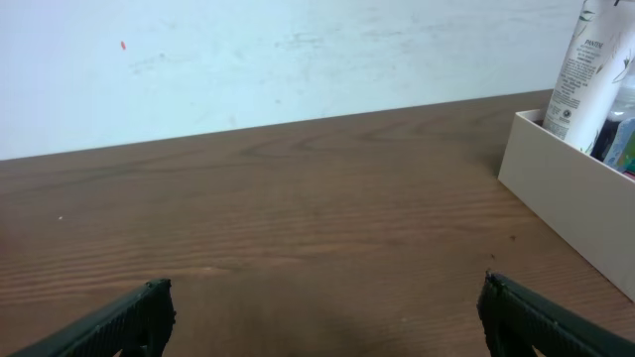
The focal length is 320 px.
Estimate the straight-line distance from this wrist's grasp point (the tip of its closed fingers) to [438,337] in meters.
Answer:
0.201

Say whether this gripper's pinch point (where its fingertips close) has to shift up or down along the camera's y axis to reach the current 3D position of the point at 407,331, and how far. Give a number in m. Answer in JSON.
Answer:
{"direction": "down", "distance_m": 0.088}

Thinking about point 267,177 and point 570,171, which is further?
point 267,177

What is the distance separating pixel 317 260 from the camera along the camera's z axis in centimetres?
32.5

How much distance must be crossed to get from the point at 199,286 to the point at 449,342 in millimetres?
225

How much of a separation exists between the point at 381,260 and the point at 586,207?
19.1cm

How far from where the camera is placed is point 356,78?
59.2cm

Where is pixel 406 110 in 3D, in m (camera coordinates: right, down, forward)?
(0.167, -0.133, 0.623)

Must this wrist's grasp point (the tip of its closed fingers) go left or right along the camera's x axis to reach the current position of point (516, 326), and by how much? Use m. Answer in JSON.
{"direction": "right", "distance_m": 0.046}

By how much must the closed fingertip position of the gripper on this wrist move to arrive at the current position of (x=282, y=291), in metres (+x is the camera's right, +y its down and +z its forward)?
(-0.034, 0.069, 0.202)

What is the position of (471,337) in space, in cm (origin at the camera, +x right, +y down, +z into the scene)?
(11.7, 12.2, 24.6)

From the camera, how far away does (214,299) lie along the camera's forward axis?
29.4cm

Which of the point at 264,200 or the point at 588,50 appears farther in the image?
the point at 264,200

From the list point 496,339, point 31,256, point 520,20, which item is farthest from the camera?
point 520,20

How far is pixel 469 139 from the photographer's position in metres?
0.509

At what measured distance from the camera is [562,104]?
313mm

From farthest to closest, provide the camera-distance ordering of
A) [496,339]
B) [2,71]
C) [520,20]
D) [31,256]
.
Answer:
[520,20] → [2,71] → [31,256] → [496,339]

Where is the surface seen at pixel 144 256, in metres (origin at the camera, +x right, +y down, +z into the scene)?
(-0.191, 0.084, 0.348)

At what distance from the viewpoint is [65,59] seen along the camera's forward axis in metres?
0.509

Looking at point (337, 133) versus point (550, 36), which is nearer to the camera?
point (337, 133)

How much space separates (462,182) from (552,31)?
0.418 metres

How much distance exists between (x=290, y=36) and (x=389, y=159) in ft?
0.873

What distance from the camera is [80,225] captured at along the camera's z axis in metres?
0.402

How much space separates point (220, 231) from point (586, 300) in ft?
1.166

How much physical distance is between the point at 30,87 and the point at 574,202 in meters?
0.767

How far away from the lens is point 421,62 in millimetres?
593

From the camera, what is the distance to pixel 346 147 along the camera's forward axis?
0.518 metres
